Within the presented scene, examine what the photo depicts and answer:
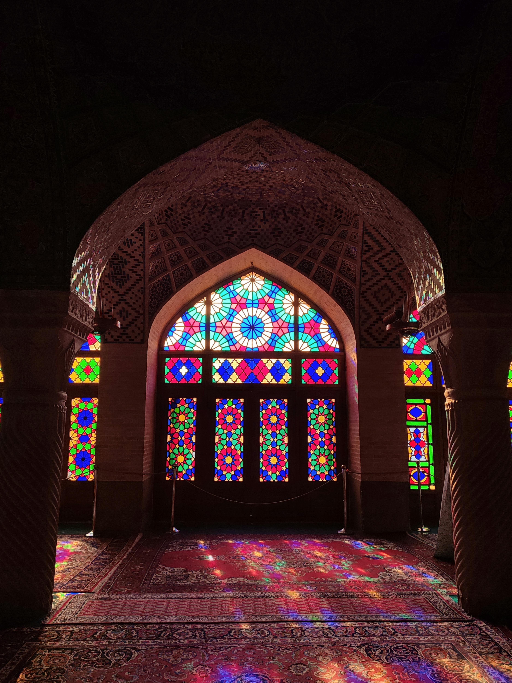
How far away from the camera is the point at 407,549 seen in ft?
24.3

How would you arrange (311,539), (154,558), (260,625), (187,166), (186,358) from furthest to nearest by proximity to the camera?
(186,358) → (311,539) → (154,558) → (187,166) → (260,625)

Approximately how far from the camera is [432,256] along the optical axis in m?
5.45

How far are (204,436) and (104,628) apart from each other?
510 centimetres

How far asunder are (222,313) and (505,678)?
7.40 m

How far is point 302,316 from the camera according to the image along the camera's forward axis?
394 inches

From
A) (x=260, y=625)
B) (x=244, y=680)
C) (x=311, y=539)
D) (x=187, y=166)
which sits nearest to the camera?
(x=244, y=680)

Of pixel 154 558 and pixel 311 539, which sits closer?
pixel 154 558

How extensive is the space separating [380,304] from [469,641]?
5.76m

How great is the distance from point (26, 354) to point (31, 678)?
2767mm

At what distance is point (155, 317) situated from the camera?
8945mm

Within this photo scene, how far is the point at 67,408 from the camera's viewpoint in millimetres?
9516

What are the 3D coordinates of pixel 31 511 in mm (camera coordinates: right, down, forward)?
(-2129, 1615, 4695)

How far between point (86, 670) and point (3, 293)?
3.46 m

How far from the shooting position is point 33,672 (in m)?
3.71

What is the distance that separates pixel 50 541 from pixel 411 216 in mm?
4950

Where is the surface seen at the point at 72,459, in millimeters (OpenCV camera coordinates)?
(-3415, 2196, 9203)

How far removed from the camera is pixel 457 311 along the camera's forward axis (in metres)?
5.21

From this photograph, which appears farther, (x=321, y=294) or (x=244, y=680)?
(x=321, y=294)

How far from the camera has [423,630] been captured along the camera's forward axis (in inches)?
175

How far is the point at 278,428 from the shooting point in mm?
9586

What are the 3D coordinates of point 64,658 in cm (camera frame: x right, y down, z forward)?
(-152, 250, 391)
